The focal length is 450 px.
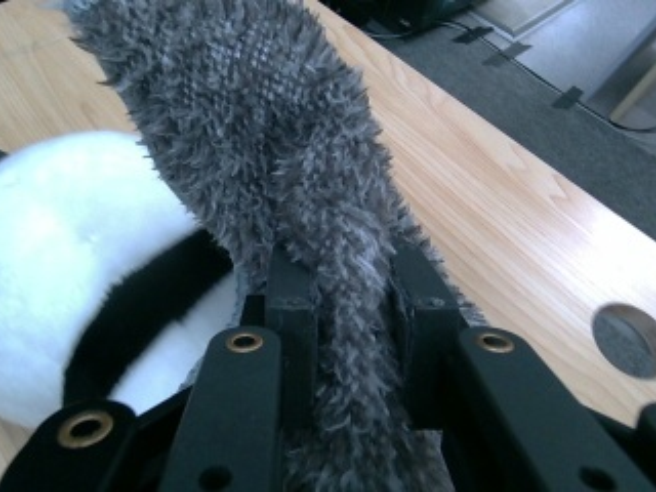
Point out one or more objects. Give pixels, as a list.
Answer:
- strip (263, 124)

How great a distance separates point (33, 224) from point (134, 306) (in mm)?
53

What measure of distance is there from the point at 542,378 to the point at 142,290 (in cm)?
13.0

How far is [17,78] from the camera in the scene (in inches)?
13.49

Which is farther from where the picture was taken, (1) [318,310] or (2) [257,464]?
(1) [318,310]

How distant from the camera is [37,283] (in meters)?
0.155

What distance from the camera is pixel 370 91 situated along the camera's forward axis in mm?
380

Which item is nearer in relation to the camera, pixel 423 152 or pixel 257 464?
pixel 257 464

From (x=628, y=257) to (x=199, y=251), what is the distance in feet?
0.991

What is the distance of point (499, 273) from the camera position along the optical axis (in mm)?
301

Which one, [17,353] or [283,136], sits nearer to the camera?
[283,136]

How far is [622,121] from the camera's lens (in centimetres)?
137.7

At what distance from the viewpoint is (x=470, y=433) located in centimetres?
6.7

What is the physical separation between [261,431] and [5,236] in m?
0.159

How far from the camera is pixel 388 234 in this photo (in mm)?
94

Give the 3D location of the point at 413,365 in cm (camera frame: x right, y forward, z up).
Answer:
(1.5, 7.8, -2.1)

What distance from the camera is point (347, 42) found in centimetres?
41.1

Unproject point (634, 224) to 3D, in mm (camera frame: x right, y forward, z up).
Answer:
(799, 1197, 56)
